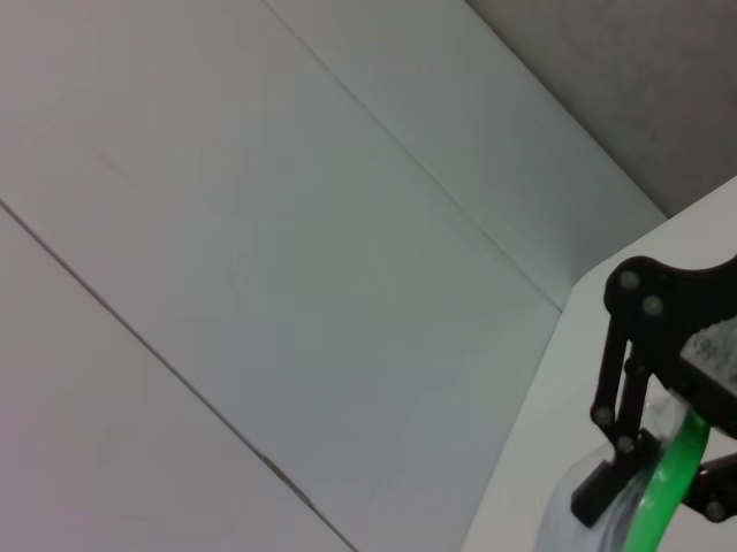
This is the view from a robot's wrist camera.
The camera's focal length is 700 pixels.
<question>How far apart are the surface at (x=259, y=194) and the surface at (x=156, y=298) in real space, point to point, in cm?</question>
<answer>12.3 centimetres</answer>
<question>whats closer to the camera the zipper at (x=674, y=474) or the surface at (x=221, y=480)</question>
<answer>the zipper at (x=674, y=474)</answer>
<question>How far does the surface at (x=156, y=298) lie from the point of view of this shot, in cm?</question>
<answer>45.9 centimetres</answer>
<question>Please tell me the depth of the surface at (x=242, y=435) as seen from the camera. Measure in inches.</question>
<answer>17.8 inches</answer>
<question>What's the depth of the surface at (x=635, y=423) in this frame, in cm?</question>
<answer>17.5 centimetres</answer>
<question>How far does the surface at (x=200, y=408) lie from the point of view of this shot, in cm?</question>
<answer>44.6 centimetres</answer>
